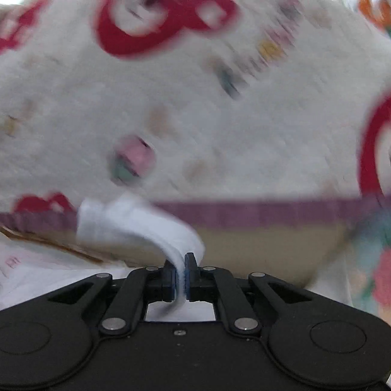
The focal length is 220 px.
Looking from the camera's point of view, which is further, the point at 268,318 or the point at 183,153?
the point at 183,153

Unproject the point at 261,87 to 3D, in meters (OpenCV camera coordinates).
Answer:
(0.089, -0.144, 0.269)

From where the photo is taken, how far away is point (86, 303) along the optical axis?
2.40 inches

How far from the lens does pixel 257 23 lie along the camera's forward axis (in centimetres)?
24.0

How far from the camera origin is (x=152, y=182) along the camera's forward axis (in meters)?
0.332

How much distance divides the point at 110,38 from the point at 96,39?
0.079 ft

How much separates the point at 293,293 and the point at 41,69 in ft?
1.439

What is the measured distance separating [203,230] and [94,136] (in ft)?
0.725

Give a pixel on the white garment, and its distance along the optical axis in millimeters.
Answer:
[137,223], 155 millimeters

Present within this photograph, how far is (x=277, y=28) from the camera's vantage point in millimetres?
239

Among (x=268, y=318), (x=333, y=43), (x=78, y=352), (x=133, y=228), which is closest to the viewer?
(x=78, y=352)

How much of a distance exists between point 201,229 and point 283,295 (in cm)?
26.0

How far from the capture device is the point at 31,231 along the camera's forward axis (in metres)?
0.382

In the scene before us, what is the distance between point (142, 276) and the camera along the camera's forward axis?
8.8cm

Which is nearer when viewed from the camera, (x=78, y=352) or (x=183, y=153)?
(x=78, y=352)

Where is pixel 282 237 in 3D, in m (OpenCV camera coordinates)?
(0.147, 0.068, 0.356)

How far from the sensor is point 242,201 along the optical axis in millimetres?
317

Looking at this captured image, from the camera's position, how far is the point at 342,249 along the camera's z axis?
0.358 meters
